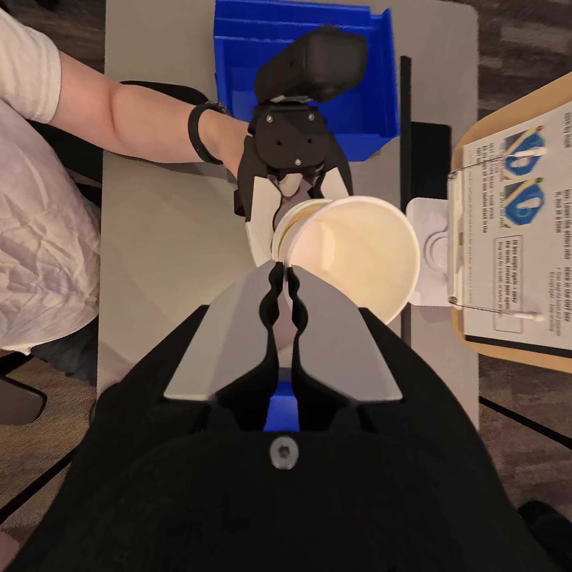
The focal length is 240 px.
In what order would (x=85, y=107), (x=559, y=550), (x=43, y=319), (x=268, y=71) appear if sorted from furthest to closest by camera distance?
(x=559, y=550)
(x=43, y=319)
(x=85, y=107)
(x=268, y=71)

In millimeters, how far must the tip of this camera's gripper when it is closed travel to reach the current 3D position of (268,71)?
162

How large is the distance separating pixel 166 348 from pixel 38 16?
1923 millimetres

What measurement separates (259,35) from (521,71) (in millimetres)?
1906

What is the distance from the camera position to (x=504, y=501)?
4.6 cm

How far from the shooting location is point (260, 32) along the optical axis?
408 mm

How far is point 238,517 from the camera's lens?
0.04 metres

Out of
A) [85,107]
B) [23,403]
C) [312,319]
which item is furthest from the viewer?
[23,403]

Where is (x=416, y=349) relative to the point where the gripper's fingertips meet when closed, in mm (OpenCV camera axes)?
(273, 143, 361)

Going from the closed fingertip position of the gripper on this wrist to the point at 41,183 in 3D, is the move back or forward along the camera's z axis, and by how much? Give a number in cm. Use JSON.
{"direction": "forward", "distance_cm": 19.9}

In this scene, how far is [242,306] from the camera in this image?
0.309 ft

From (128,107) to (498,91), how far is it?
77.63 inches

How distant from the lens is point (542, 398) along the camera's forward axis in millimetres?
1353

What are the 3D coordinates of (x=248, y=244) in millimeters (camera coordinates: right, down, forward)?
(-73, -81, 463)

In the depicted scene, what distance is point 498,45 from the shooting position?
54.23 inches

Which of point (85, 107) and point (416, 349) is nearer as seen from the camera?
point (85, 107)

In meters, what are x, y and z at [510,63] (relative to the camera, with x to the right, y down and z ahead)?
(1.295, -1.283, 1.385)

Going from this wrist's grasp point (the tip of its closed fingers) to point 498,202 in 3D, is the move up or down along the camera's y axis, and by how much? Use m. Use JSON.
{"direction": "up", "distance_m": 0.104}

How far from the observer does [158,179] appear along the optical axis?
444 mm

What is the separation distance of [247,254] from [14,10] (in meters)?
1.74

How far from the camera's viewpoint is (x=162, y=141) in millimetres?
330

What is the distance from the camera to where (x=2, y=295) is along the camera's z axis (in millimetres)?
329

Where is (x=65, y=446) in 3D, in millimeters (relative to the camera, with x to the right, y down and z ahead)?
(-962, 700, 1047)

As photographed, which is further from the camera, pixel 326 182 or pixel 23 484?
pixel 23 484

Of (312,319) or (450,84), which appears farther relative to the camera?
(450,84)

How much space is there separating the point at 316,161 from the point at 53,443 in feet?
5.06

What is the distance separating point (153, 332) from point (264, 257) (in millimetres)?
327
